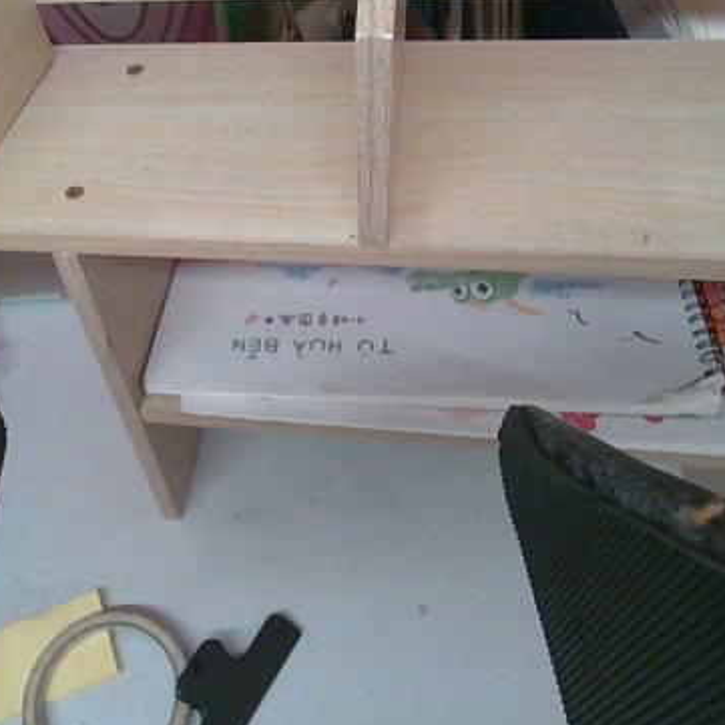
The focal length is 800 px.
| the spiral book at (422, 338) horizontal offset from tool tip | Right 8 cm |
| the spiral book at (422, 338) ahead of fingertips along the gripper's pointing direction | 18 cm |
